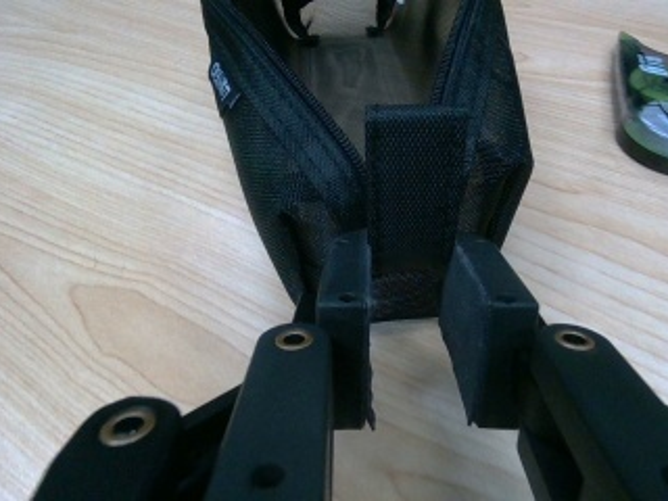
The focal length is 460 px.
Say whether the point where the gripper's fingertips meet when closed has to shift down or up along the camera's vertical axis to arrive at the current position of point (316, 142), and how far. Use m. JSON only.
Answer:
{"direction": "up", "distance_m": 0.029}

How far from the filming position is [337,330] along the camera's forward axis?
0.242 ft

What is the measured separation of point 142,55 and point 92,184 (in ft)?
0.37

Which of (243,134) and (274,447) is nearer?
(274,447)

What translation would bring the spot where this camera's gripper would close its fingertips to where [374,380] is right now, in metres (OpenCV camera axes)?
(-0.003, 0.033, 0.025)

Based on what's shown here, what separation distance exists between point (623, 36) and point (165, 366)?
0.27 m

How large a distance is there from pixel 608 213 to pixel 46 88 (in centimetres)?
28.8

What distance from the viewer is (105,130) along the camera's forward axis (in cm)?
22.8

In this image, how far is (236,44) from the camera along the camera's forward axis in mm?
108

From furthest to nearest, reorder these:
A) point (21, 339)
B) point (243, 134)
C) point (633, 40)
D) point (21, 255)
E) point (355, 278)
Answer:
point (633, 40)
point (21, 255)
point (21, 339)
point (243, 134)
point (355, 278)

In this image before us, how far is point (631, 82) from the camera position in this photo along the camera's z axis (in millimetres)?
200

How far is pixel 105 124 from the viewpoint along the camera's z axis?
232 mm

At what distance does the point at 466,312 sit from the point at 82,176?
190mm

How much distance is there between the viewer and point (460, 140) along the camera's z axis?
80 mm

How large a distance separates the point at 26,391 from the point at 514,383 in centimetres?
14.4

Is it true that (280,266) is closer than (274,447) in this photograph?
No

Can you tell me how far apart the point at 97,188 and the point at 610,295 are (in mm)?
206

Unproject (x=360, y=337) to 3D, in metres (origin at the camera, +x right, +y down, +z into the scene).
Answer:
(0.004, 0.014, 0.074)

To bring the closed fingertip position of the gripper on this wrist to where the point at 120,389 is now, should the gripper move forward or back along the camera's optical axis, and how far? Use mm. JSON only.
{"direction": "forward", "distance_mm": 30}

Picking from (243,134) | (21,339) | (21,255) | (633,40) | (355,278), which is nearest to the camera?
(355,278)

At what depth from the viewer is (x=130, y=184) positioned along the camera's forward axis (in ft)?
0.66

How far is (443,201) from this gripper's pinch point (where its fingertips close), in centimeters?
3.0

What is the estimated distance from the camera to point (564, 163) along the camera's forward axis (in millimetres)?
187

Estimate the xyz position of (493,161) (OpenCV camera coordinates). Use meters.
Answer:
(0.033, -0.018, 0.092)

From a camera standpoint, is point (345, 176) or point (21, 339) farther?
point (21, 339)

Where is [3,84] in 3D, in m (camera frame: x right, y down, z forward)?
(-0.185, -0.093, 0.265)

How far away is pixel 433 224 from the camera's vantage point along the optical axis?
8.9cm
